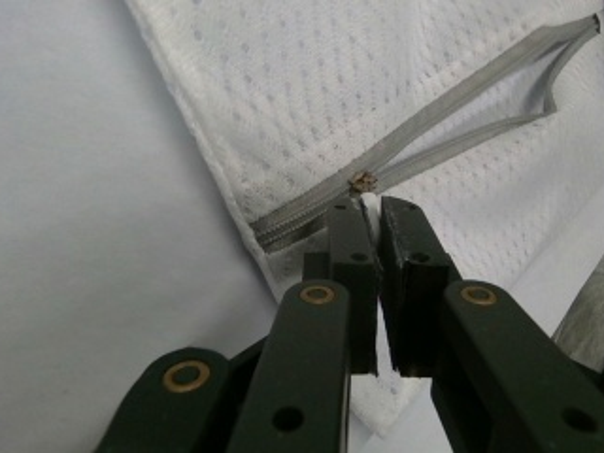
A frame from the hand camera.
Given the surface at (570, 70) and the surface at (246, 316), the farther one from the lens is the surface at (570, 70).
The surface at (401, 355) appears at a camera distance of 8.1 cm.
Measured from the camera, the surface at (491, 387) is 5.3 cm away.
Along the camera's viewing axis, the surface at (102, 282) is 9.6 cm out.
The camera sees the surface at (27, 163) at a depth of 9.1 cm.
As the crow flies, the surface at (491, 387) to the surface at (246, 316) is 7.2 cm.
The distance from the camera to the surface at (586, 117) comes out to 20.9 cm.
